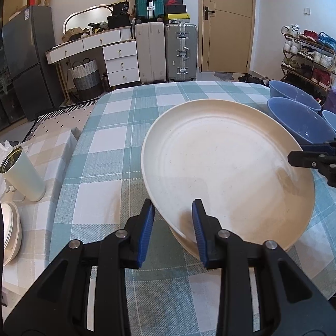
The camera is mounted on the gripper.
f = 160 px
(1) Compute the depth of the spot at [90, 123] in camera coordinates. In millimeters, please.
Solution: 436
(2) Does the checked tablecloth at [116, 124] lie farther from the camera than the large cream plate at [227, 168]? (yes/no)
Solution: Yes.
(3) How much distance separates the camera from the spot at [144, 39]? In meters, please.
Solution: 1.475
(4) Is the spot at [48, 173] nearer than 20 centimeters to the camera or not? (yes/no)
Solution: No.
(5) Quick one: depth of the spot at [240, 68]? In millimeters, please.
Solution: 2464
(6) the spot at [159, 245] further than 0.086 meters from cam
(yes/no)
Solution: Yes.
